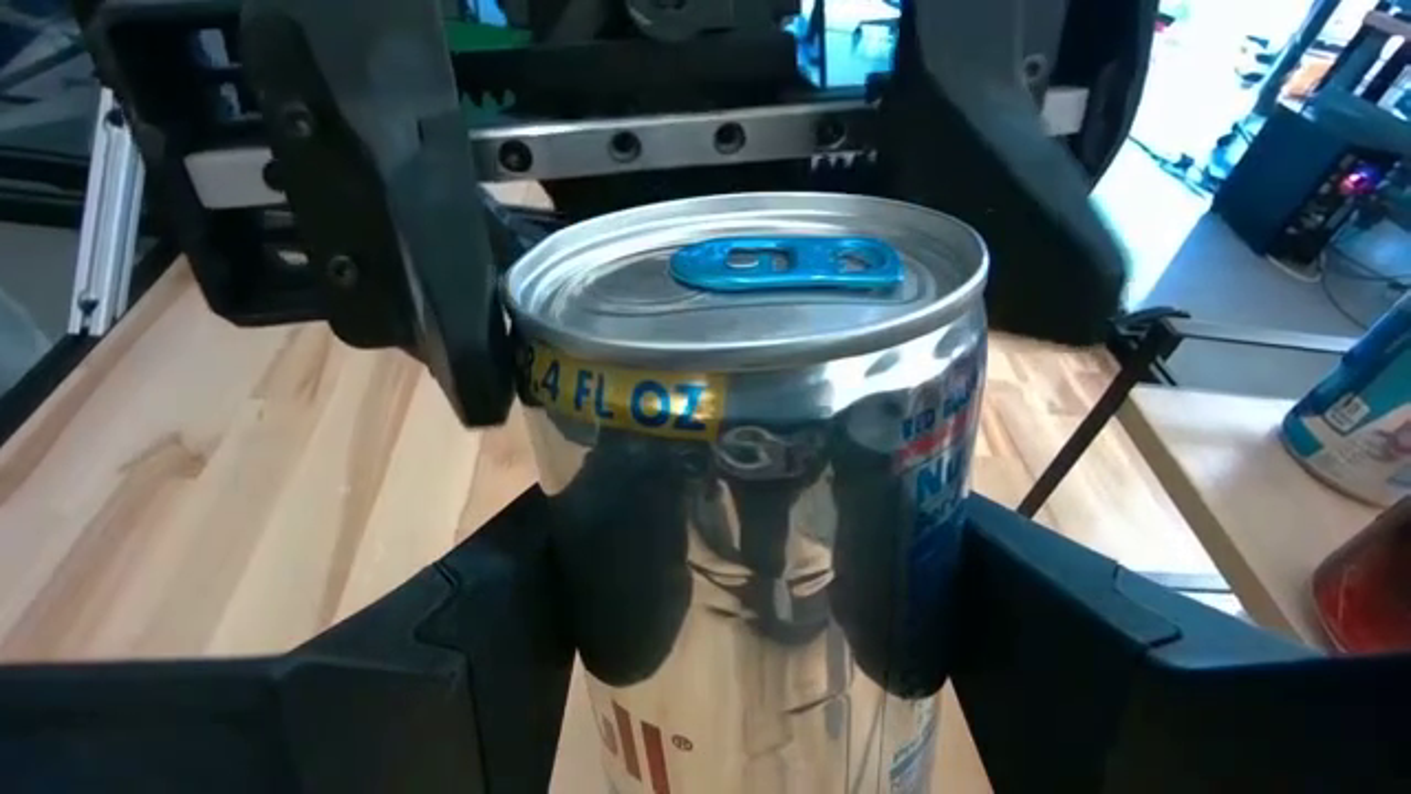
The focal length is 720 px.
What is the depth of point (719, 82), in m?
0.138
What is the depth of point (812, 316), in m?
0.063
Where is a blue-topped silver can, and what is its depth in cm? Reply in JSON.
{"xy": [752, 323], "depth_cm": 6.2}
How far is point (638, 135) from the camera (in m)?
0.133
